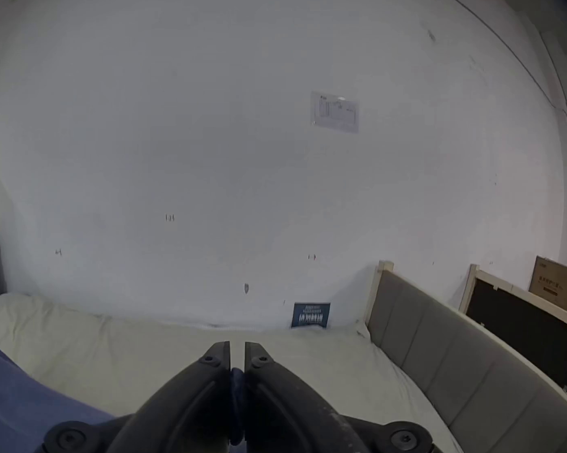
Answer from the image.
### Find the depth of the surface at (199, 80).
The camera is 32.1 inches from the surface at (199, 80).

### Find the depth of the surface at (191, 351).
The camera is 27.8 inches from the surface at (191, 351).

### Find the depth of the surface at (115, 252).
The camera is 32.6 inches from the surface at (115, 252).

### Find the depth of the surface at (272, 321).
The camera is 39.4 inches from the surface at (272, 321).

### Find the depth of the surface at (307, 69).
The camera is 35.3 inches from the surface at (307, 69).

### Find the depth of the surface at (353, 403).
The camera is 21.1 inches from the surface at (353, 403).

